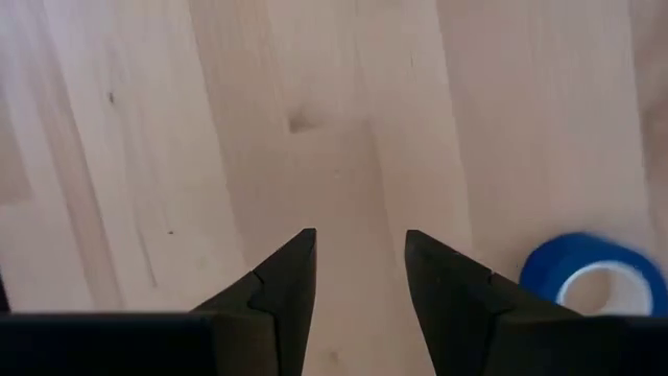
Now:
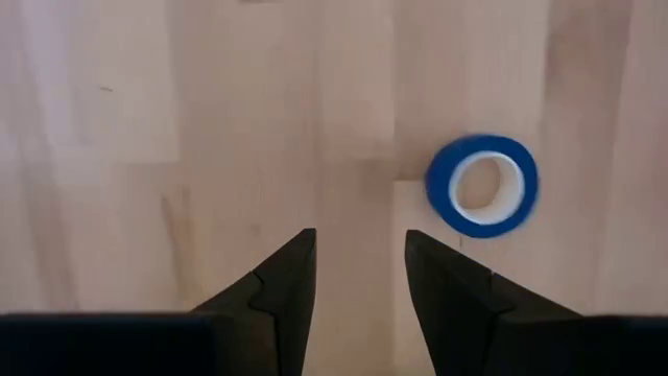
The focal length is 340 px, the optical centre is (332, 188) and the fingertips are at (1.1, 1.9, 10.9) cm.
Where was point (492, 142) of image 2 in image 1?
[600, 249]
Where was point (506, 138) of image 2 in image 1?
[617, 242]
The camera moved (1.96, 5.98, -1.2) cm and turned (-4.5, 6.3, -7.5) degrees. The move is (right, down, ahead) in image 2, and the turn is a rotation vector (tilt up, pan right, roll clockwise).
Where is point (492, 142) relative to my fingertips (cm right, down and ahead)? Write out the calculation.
In image 1: (600, 249)
Lens distortion: small
With the camera's turn undone = (600, 249) rotated by (4.5, -6.3, 7.5) degrees = (534, 247)
Shift in y = 247 - 142 = 105 px
Pixels from centre = 247 - 188 = 59 px
Depth = (focal length · move down - pixels from centre · move ahead) / shift = (340 · 5.98 - 59 · (-1.2)) / 105 = (2033.2 - (-70.8)) / 105 = 2104 / 105 = 20.0 cm
Right of the camera = (x - centre x) · depth / focal length = (492 - 332) · 20.0 / 340 = 9.4 cm
Down from the camera = (y - centre y) · depth / focal length = (142 - 188) · 20.0 / 340 = -2.7 cm
From the fingertips = (right, down, depth) - fingertips = (9.4, -2.7, 20.0) - (1.1, 1.9, 10.9) = (8.3, -4.6, 9.1) cm
Between the fingers? no
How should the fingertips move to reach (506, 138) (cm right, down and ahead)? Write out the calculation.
In image 1: (617, 242)
Lens distortion: small
With the camera's turn undone = (617, 242) rotated by (4.5, -6.3, 7.5) degrees = (549, 243)
Shift in y = 243 - 138 = 105 px
Pixels from centre = 243 - 188 = 55 px
Depth = (focal length · move down - pixels from centre · move ahead) / shift = (340 · 5.98 - 55 · (-1.2)) / 105 = (2033.2 - (-66)) / 105 = 2099.2 / 105 = 20.0 cm
Right of the camera = (x - centre x) · depth / focal length = (506 - 332) · 20.0 / 340 = 10.2 cm
Down from the camera = (y - centre y) · depth / focal length = (138 - 188) · 20.0 / 340 = -2.9 cm
From the fingertips = (right, down, depth) - fingertips = (10.2, -2.9, 20.0) - (1.1, 1.9, 10.9) = (9.1, -4.8, 9.1) cm
Between the fingers? no
